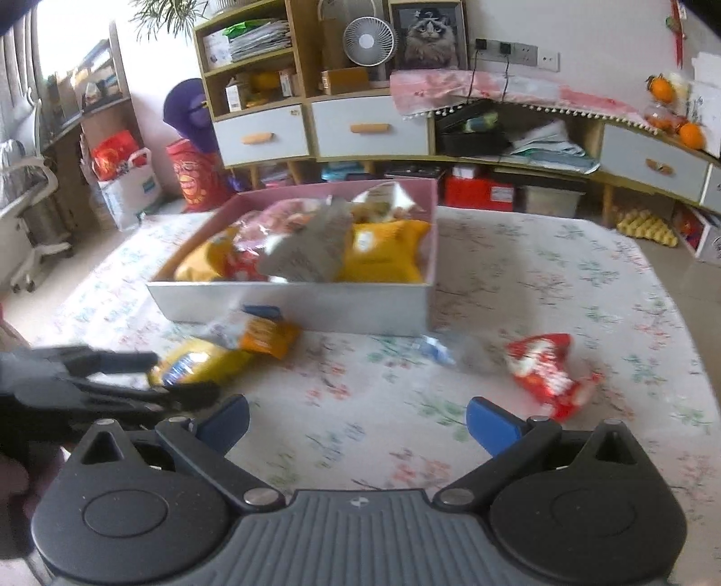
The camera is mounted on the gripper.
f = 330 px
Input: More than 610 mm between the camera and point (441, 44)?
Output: Yes
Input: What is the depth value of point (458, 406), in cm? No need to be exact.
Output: 20 cm
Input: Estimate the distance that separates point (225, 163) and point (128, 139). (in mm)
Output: 720 mm
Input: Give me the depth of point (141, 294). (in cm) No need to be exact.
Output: 34 cm
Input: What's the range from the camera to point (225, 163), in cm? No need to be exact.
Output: 111 cm
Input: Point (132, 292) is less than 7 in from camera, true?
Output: No
